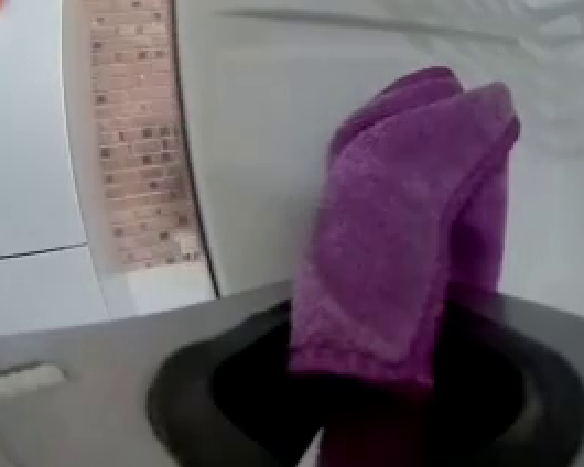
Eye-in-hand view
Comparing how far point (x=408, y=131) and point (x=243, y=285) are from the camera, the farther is point (x=243, y=285).
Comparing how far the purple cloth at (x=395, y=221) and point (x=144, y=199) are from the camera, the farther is point (x=144, y=199).
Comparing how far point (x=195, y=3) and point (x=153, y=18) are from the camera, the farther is point (x=153, y=18).
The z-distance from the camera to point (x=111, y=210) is 1.432 m.
